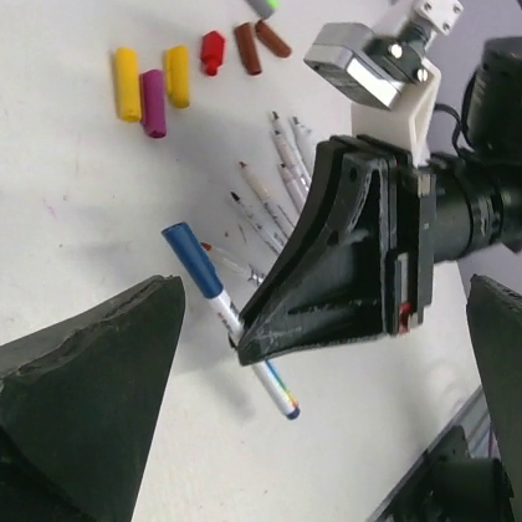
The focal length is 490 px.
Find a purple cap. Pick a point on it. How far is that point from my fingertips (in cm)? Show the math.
Where the fingertips would meet: at (322, 287), depth ≈ 14.9 cm
Purple cap: at (152, 81), depth ≈ 28.8 cm
Ahead = object depth - fingertip depth = 28.8 - 14.9 = 13.9 cm
Right of the fingertips ≈ -10.1 cm
Down from the fingertips ≈ -10.6 cm
Total distance = √(ahead² + right² + down²) = √(13.9² + (-10.1)² + (-10.6)²) = 20.2 cm
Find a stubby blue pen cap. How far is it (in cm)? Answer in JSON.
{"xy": [179, 235], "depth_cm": 22.1}
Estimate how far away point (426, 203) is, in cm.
23.4
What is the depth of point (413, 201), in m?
0.236
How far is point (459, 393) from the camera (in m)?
0.618
